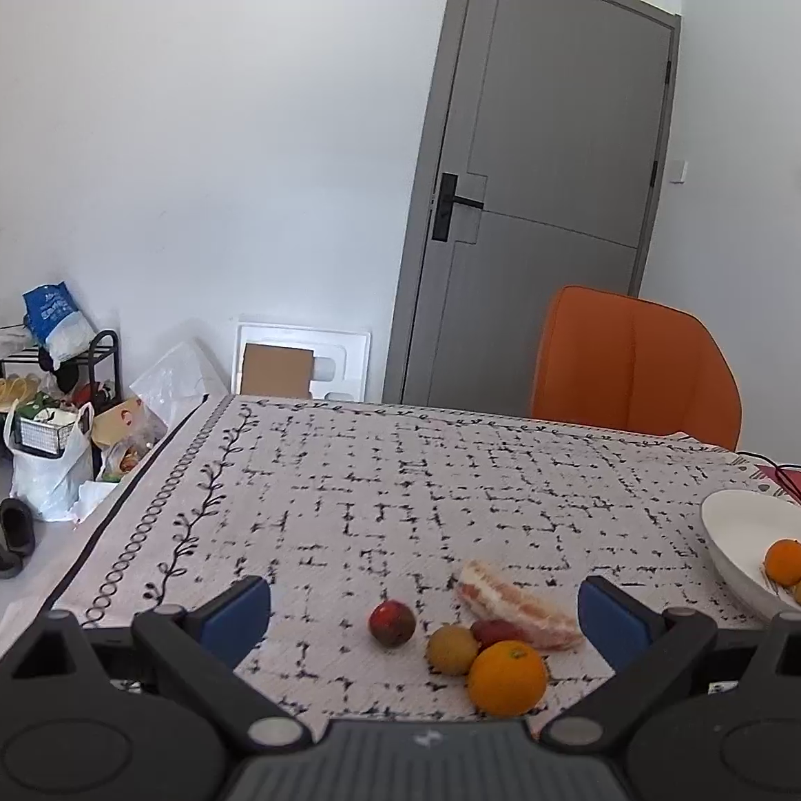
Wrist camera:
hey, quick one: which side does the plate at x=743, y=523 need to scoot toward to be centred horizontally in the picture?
left
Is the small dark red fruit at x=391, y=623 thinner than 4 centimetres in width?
Yep.
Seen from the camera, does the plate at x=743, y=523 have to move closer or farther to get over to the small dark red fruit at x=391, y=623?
closer
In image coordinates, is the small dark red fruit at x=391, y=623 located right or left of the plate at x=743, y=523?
left
